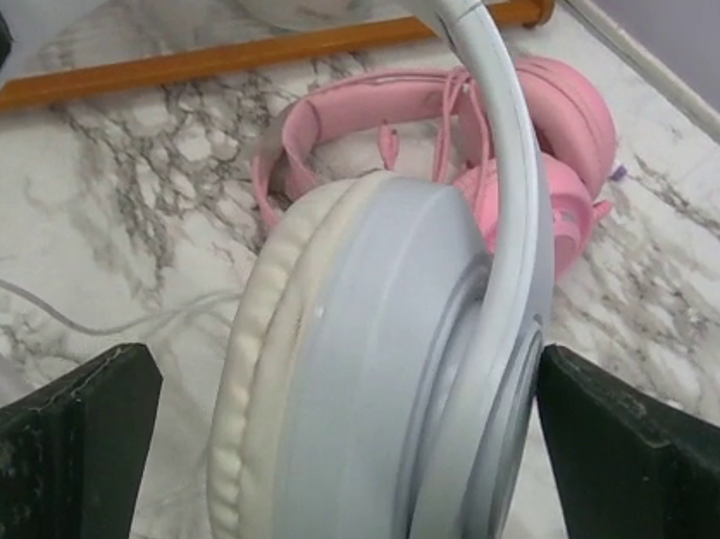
[request] Suppose the camera faces due south. Is the pink headphones at (567,111) on the west or east side of the white headphones at (372,408)?
[reply] West.
[request] In the camera image, which way does the gripper travel when it goes straight from the ear cup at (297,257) over to the pink headphones at (567,111): left or right?
[reply] Right.
[request] If the screen darkens row by row starting at the top, which of the ear cup or the pink headphones at (567,111) goes dark first?
[reply] The pink headphones.
